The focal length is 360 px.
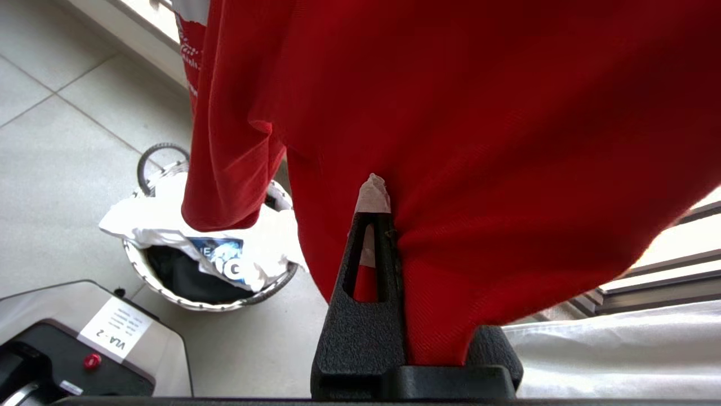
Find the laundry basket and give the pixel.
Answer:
[169,284]

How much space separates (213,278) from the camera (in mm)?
823

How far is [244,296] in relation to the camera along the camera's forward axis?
79.9cm

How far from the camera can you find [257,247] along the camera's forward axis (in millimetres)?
822
